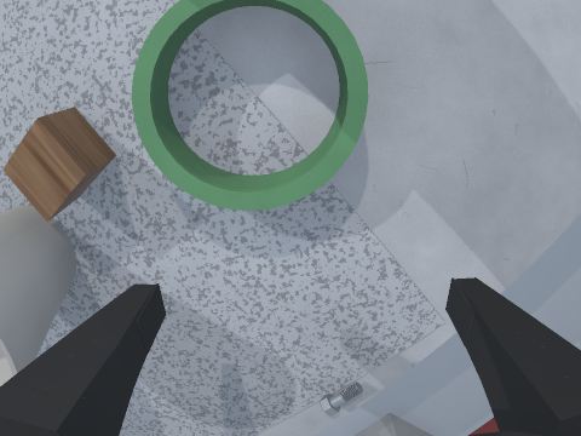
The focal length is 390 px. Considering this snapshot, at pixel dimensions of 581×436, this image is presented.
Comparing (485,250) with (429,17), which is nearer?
(429,17)

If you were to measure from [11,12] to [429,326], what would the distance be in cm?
28.6

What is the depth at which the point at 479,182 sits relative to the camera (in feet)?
0.590

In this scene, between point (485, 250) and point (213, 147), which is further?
point (485, 250)

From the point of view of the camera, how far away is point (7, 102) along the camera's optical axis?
15.9 centimetres

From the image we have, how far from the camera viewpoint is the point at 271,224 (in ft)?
0.610

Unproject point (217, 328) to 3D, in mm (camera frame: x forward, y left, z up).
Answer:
(210, 41, -62)

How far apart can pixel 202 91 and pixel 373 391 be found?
8.14 inches

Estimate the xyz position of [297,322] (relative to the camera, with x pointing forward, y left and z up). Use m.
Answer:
(0.209, -0.003, -0.058)

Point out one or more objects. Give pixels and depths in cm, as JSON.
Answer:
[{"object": "bolt", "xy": [341, 396], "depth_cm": 22.2}, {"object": "block", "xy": [57, 161], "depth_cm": 13.9}, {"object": "cup", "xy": [3, 287], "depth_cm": 12.3}]

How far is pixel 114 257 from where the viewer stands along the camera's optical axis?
19.3 centimetres

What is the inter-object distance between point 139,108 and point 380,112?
0.338ft

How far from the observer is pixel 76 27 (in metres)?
0.147

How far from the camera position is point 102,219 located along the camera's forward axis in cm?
18.4

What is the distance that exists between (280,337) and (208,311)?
0.140ft

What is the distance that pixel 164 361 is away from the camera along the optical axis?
22.1 centimetres

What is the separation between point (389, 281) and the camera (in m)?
0.199
